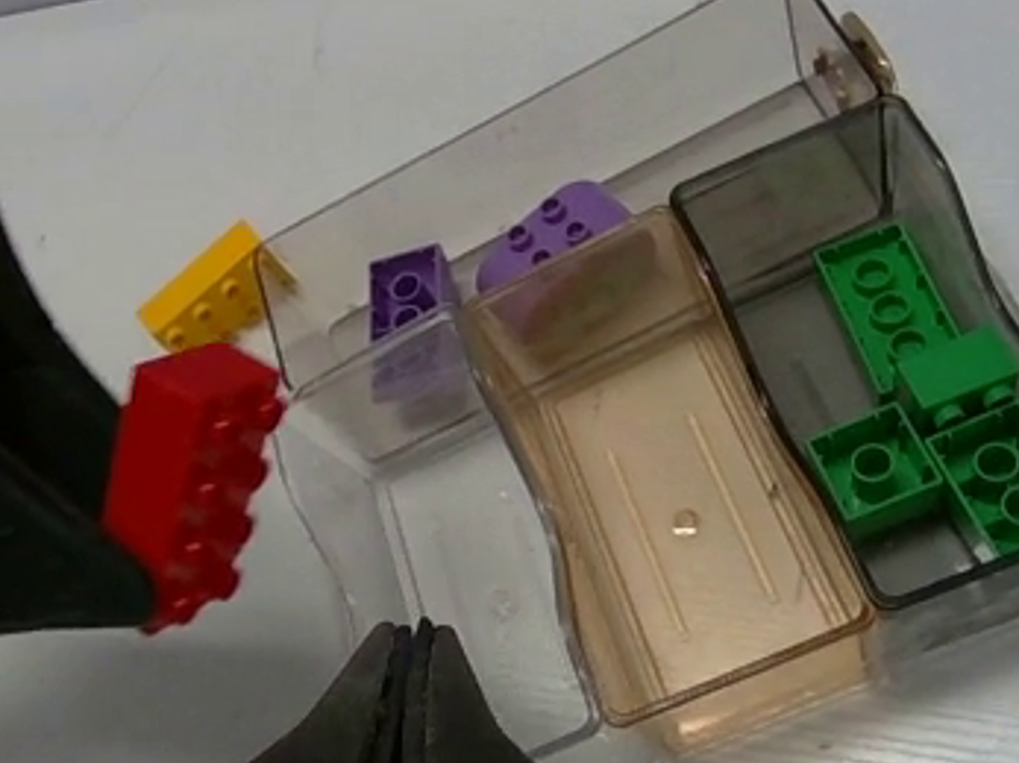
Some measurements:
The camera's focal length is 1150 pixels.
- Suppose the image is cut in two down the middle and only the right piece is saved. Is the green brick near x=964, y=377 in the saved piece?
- yes
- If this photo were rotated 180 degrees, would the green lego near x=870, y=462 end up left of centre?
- yes
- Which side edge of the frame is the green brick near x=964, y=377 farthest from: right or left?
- left
